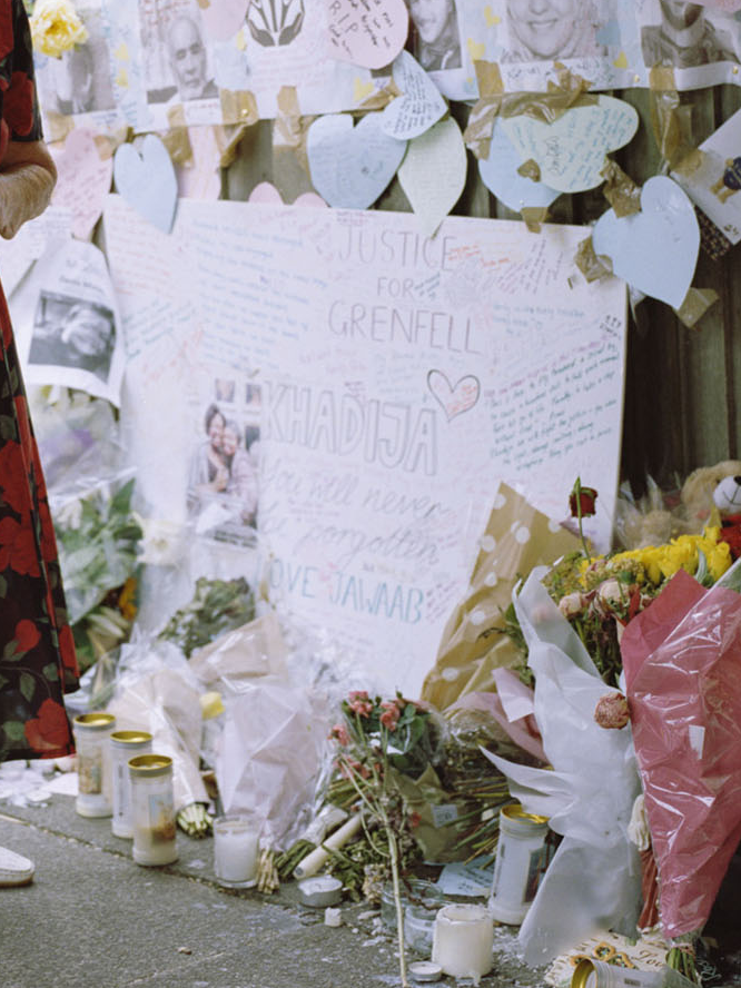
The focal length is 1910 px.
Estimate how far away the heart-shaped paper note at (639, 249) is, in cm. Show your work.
Opposite edges: (604, 214), (682, 304)
True span ≈ 22.1 cm
Apparent span = √((682 - 604)² + (304 - 214)²) = 119 px
Depth = focal length × true span / apparent span = 1910 × 22.1 / 119 = 354.7 cm
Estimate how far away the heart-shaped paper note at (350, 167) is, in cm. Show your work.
Opposite edges: (306, 150), (406, 150)
True span ≈ 21.3 cm
Apparent span = 406 - 306 = 100 px
Depth = focal length × true span / apparent span = 1910 × 21.3 / 100 = 406.8 cm
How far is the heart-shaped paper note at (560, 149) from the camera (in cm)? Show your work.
Opposite edges: (514, 155), (638, 124)
True span ≈ 24.4 cm
Apparent span = √((638 - 514)² + (155 - 124)²) = 128 px
Depth = focal length × true span / apparent span = 1910 × 24.4 / 128 = 364.1 cm
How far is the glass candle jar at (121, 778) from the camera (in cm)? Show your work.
Opposite edges: (130, 729), (130, 839)
True span ≈ 21.7 cm
Apparent span = 839 - 729 = 110 px
Depth = focal length × true span / apparent span = 1910 × 21.7 / 110 = 376.8 cm
